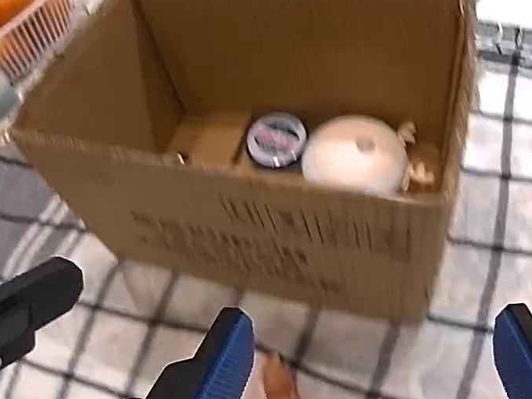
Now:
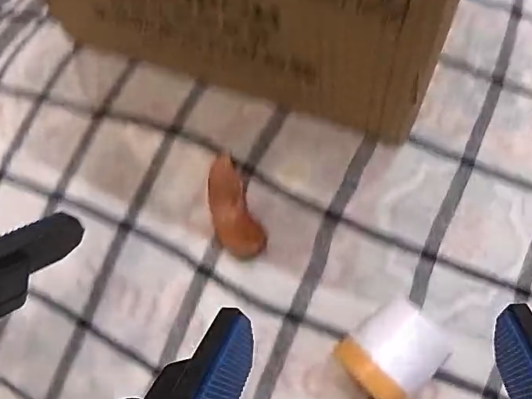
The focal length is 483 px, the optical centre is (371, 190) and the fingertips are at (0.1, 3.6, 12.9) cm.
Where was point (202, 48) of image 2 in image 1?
[239, 268]
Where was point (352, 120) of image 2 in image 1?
[377, 313]
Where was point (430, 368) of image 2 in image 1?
out of view
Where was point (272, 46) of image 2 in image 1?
[301, 271]
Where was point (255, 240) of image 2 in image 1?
out of view
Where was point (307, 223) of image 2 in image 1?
out of view
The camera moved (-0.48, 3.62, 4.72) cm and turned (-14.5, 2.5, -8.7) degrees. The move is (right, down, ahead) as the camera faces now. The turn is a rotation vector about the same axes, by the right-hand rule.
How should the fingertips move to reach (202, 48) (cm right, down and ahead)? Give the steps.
Match in image 1: (239, 268)
Lens distortion: too large to triangulate
Depth ≈ 22.4 cm
Right of the camera ≈ -8.5 cm
Down from the camera ≈ -7.2 cm
Offset = (right, down, depth) − fingertips = (-8.5, -7.2, 22.4) − (0.1, 3.6, 12.9) = (-8.6, -10.8, 9.5) cm
Would closing now pinch that exact spot? no
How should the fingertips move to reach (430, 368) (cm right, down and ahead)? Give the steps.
Match in image 1: out of view, so can't triangulate
Depth ≈ 19.9 cm
Right of the camera ≈ 2.6 cm
Down from the camera ≈ 7.7 cm
Offset = (right, down, depth) − fingertips = (2.6, 7.7, 19.9) − (0.1, 3.6, 12.9) = (2.5, 4.1, 7.0) cm
Would closing now pinch that exact spot? no
